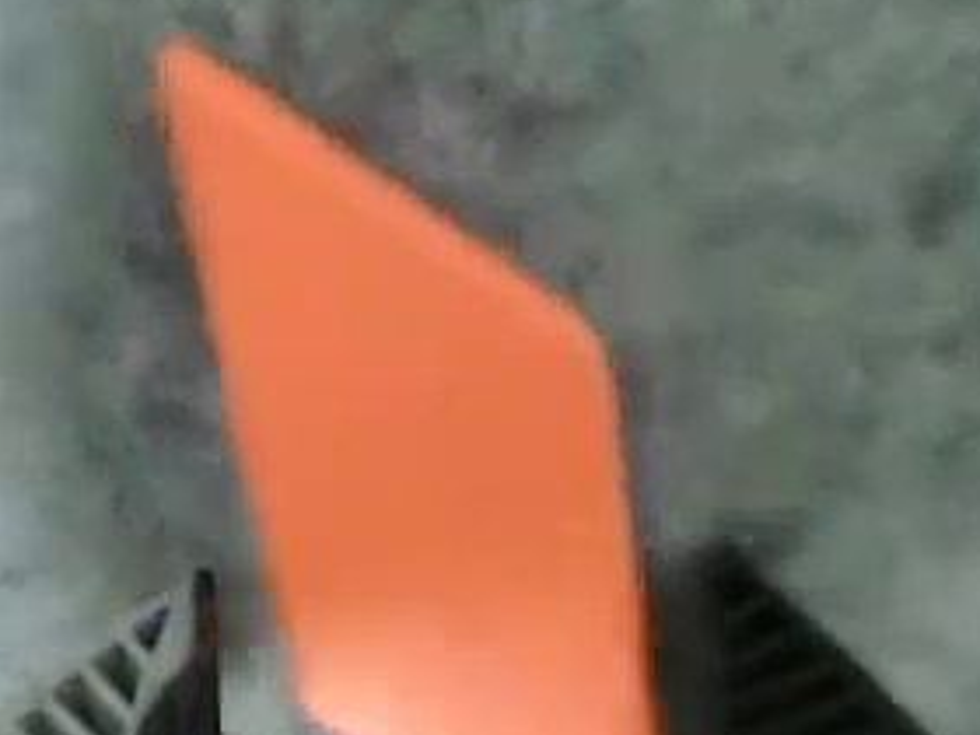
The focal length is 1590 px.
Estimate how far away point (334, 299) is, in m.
0.112
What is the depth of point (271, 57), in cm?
10.9
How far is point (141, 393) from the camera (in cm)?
11.8
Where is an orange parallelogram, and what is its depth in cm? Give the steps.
Position in the image: (425, 414)
Opposite edges: (258, 521), (620, 441)
Size in the image = sqrt((620 - 258)^2 + (521 - 441)^2) = 371 px
Real size: about 2.8 cm
Depth = focal length * real size / size in the image = 1590 * 2.8 / 371 = 12.0 cm
